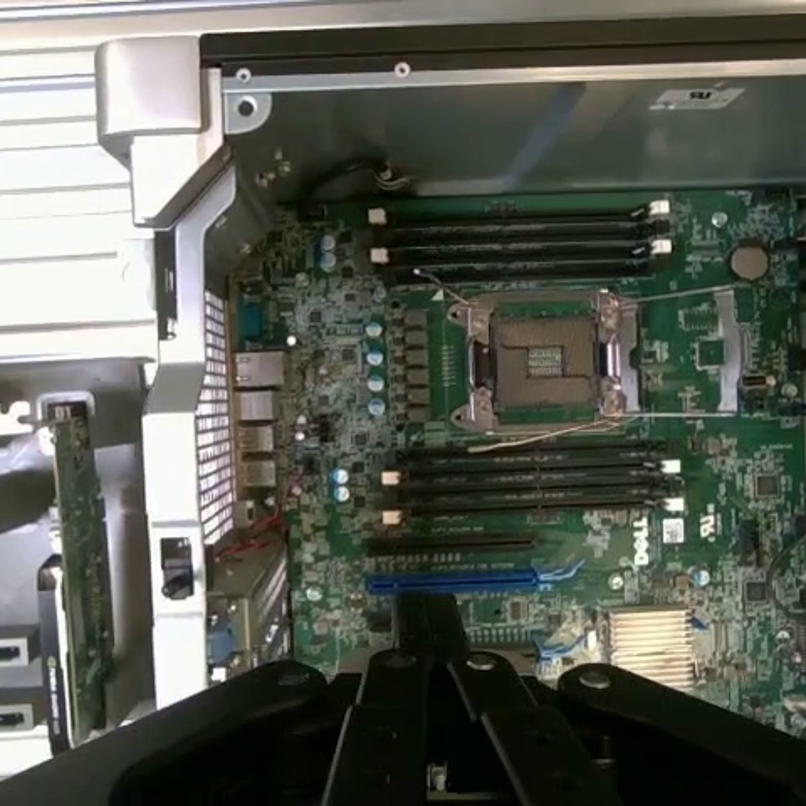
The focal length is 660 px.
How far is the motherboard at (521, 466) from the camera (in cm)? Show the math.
True size ≈ 25.4 cm
Endpoints: (515, 197), (527, 663)
Size in the image = √((527 − 515)² + (663 − 197)²) = 466 px
Distance = focal length × true size ÷ size in the image = 660 × 25.4 ÷ 466 = 36.0 cm
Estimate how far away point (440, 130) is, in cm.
26.3
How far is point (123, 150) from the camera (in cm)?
21.9
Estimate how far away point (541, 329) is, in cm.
35.5
